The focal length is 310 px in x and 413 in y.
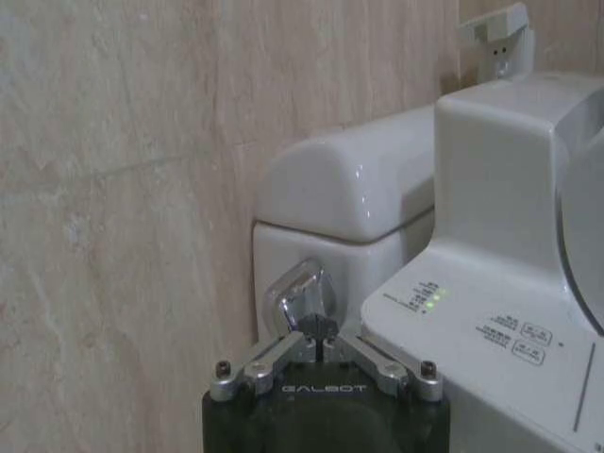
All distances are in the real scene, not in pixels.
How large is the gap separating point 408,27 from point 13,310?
61.2 cm

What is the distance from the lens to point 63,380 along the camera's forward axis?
0.249 meters

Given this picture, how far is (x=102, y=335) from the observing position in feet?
0.872

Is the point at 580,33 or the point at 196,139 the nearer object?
the point at 196,139

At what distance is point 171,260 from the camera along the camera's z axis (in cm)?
30.1

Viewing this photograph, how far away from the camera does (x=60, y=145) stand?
0.237 m

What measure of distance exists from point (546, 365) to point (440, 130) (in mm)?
121

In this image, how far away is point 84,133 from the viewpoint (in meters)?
0.246

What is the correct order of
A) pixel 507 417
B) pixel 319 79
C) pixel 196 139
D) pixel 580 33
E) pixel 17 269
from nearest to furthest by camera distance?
pixel 507 417 < pixel 17 269 < pixel 196 139 < pixel 319 79 < pixel 580 33

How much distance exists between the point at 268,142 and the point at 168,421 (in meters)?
0.250

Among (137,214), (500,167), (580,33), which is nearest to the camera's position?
(500,167)

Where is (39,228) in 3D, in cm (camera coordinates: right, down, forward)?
(-20.3, -0.5, 23.2)

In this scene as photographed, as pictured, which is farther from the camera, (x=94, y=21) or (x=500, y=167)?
(x=94, y=21)

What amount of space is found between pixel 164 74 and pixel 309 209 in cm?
16.5

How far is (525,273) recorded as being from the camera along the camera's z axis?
186 mm

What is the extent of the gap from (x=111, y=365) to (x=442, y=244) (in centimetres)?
28.7

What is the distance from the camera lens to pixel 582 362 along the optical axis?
0.136 meters

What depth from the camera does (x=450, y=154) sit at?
8.05 inches

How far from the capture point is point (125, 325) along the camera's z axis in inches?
10.96

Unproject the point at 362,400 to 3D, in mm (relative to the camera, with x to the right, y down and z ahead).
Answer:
(22, 48, 120)

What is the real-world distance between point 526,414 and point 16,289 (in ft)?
1.042

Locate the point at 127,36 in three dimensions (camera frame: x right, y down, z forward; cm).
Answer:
(-15.3, -12.9, 26.1)

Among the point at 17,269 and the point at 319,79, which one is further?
the point at 319,79
